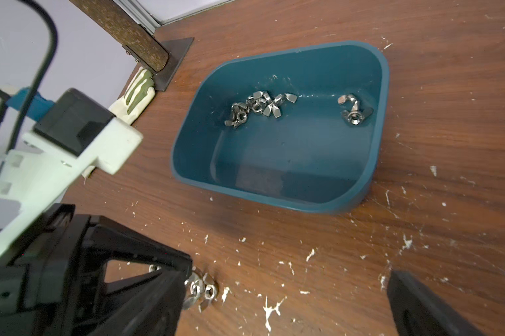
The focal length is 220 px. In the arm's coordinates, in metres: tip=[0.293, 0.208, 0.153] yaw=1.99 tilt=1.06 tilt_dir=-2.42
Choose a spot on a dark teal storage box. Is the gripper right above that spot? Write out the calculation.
Dark teal storage box: at (371, 160)
Going straight down, the gripper lands at: (347, 291)
Gap right in the picture ≈ 0.044 m
Gap up in the picture ≈ 0.080 m
Picture right, in the arm's axes = (cos(yaw), sin(yaw)) = (cos(1.99), sin(1.99)) = (-0.407, 0.913)
Picture up, in the arm's axes = (-sin(yaw), cos(yaw)) = (-0.913, -0.407)
Move = gap right × picture right + gap up × picture up = 0.044 × (-0.407, 0.913) + 0.080 × (-0.913, -0.407) = (-0.091, 0.008) m
New position = tip + move = (0.293, 0.208) + (-0.091, 0.008) = (0.202, 0.216) m
Length of the move = √((-0.091)² + 0.008²) = 0.091 m
Lined up (within 0.02 m)? 0.091 ≥ 0.02, so no
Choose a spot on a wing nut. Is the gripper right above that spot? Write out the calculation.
Wing nut: at (202, 289)
Going straight down, the gripper lands at: (347, 291)
Gap right in the picture ≈ -0.163 m
Gap up in the picture ≈ 0.001 m
Picture right, in the arm's axes = (cos(yaw), sin(yaw)) = (cos(1.99), sin(1.99)) = (-0.407, 0.913)
Picture up, in the arm's axes = (-sin(yaw), cos(yaw)) = (-0.913, -0.407)
Move = gap right × picture right + gap up × picture up = -0.163 × (-0.407, 0.913) + 0.001 × (-0.913, -0.407) = (0.065, -0.149) m
New position = tip + move = (0.293, 0.208) + (0.065, -0.149) = (0.358, 0.059) m
Length of the move = √(0.065² + (-0.149)²) = 0.163 m
Lined up (within 0.02 m)? 0.163 ≥ 0.02, so no
